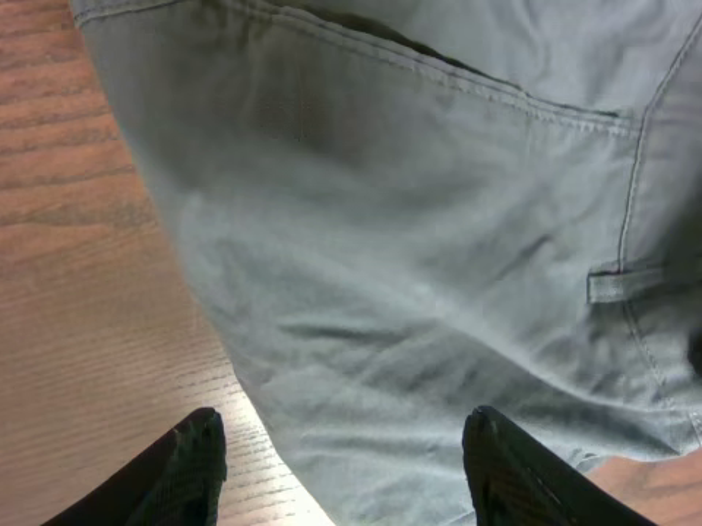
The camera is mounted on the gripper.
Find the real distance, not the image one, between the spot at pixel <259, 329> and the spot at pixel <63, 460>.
Straight line: 133mm.
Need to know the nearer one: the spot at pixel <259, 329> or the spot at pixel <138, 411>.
The spot at pixel <259, 329> is closer.
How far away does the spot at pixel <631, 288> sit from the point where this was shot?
Looks like 217mm.
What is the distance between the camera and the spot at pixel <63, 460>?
That's 227mm.
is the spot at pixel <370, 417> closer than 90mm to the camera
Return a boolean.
false
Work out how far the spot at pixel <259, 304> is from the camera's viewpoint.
Close to 182mm.
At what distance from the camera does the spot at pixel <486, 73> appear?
Looks like 187mm.
